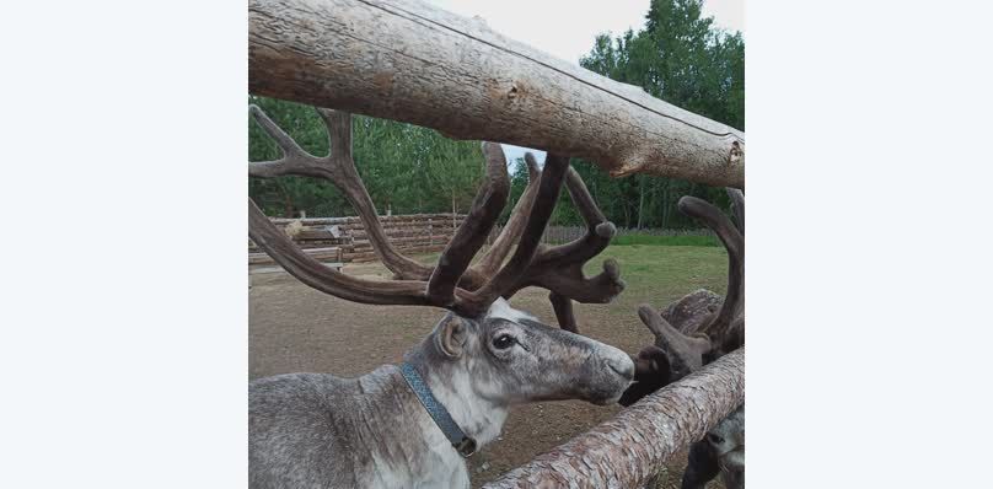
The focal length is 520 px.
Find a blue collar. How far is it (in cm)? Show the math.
Pixel: (438, 412)
Opposite edges: (402, 364), (471, 453)
Apparent span = √((471 - 402)² + (453 - 364)²) = 113 px
Real span ≈ 22.0 cm
Distance = focal length × real span / apparent span = 520 × 22.0 / 113 = 101.2 cm
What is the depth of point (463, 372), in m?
1.04
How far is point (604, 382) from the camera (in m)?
1.02
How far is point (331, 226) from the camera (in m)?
1.33
